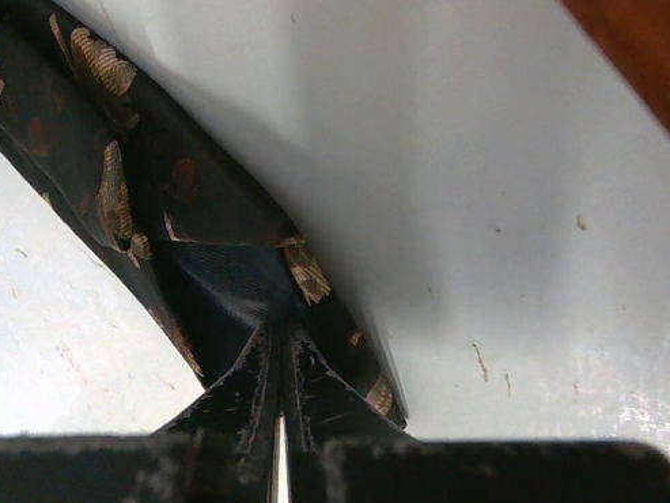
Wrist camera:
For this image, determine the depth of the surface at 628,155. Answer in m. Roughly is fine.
0.09

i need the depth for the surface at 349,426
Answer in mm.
82

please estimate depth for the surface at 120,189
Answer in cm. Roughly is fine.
13

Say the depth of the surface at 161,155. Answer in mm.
134

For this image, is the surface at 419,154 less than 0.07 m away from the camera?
No.

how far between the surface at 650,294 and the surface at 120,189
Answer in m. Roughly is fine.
0.11

